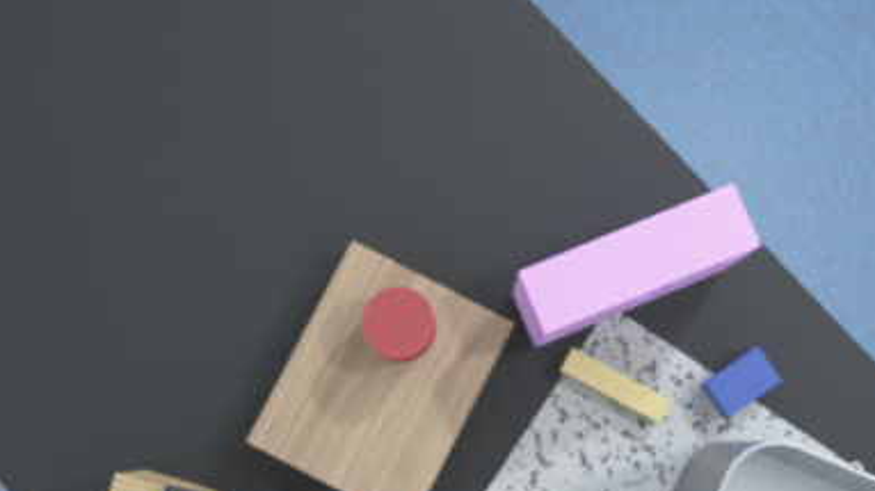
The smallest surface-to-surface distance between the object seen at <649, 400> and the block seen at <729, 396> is 2.6 cm.
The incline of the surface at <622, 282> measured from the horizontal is 0 deg.
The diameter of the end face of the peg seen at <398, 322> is 4.8 cm.
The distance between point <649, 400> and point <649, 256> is 12.5 cm.
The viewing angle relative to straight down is 10 deg.
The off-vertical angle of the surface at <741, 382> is 90 deg.
